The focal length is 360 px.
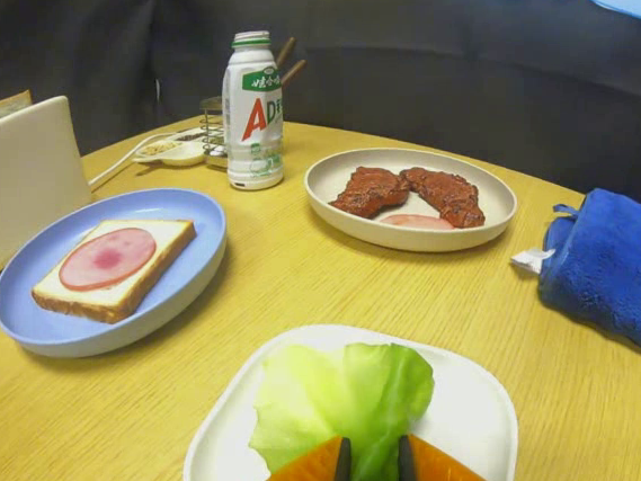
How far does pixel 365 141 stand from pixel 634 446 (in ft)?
1.906

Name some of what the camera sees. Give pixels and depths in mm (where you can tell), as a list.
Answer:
- milk bottle [252,110]: 347 mm
- white tray [480,421]: 137 mm
- blue plate [91,336]: 165 mm
- pale green lettuce leaf [345,398]

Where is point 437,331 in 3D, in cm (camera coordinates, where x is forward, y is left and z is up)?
(20.4, -7.0, -6.2)

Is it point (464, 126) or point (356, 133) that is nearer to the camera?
point (464, 126)

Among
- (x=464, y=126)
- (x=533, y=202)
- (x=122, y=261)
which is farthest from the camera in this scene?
(x=464, y=126)

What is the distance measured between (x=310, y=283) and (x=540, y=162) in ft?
1.570

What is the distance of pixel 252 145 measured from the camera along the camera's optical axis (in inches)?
14.59

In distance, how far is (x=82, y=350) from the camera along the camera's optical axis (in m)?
0.168

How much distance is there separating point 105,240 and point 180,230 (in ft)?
0.233

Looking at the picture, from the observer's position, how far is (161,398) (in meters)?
0.166

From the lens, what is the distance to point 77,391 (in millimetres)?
166

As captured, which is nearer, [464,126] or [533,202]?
[533,202]

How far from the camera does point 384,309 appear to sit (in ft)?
0.736

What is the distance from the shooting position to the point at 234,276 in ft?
0.865

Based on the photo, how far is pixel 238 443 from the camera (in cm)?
14.1

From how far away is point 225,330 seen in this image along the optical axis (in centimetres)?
21.3

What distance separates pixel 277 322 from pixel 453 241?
0.475 feet

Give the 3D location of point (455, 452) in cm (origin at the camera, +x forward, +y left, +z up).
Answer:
(12.6, -5.8, -10.7)
